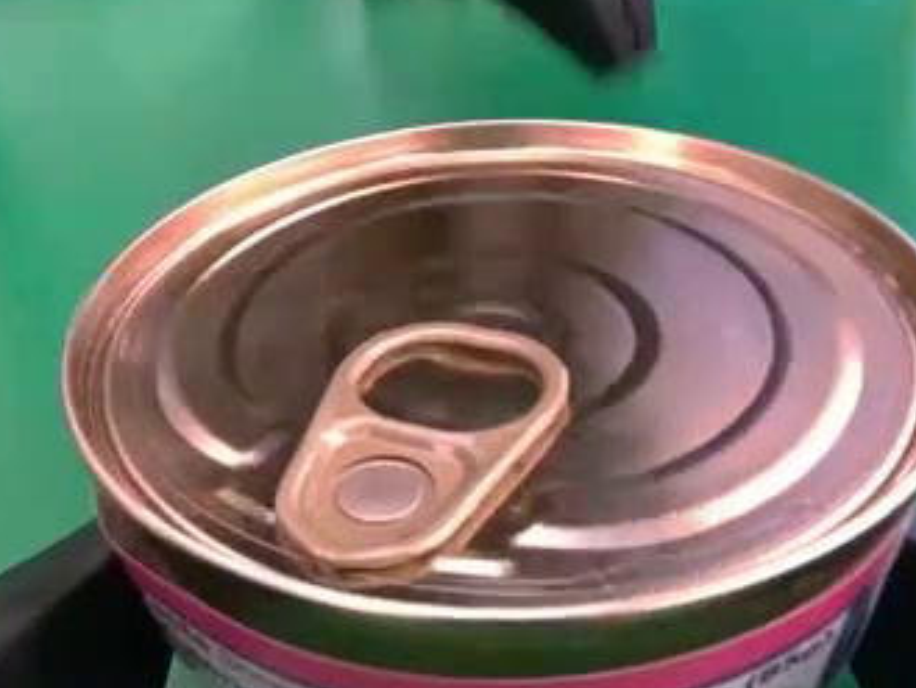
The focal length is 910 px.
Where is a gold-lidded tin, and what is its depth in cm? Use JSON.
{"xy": [513, 474], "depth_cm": 7.4}
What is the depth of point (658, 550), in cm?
6.8
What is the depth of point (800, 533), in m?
0.07
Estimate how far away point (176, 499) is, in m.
0.07
